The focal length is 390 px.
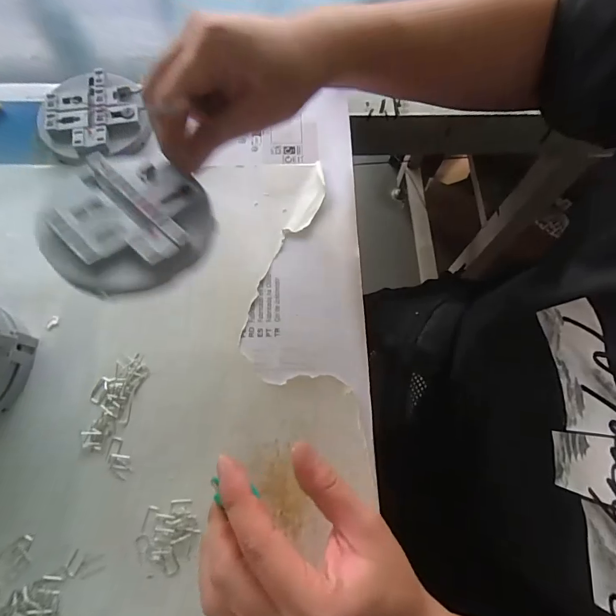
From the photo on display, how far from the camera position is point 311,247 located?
0.358 meters

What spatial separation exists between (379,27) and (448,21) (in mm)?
57

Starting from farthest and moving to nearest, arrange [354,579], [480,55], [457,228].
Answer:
[457,228] → [480,55] → [354,579]

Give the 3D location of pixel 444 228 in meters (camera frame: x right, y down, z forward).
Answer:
(0.379, -0.219, 1.093)

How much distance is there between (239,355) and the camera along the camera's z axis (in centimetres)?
32.3

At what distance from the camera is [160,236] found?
0.234 meters

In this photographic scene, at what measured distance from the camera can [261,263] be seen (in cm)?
34.9

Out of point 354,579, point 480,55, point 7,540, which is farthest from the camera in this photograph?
point 480,55

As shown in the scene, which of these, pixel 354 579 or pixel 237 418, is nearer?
pixel 354 579

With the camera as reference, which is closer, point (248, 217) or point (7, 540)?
point (7, 540)

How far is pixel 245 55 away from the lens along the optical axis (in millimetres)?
231

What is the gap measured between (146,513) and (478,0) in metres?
0.449

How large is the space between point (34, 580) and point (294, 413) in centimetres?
20.4

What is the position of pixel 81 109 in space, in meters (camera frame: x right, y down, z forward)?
(-0.216, -0.190, 0.376)

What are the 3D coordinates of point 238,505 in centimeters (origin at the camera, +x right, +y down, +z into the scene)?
(-3.7, 10.4, 20.8)

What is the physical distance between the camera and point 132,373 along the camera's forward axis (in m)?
0.315

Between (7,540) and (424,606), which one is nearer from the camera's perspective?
(424,606)

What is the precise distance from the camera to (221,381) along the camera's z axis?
31.5 centimetres

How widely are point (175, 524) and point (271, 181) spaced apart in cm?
30.0

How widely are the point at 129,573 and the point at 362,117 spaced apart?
1.456 feet

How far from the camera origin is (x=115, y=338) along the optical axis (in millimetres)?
325

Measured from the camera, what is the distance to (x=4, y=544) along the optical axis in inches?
10.68

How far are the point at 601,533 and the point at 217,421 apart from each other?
0.254 m
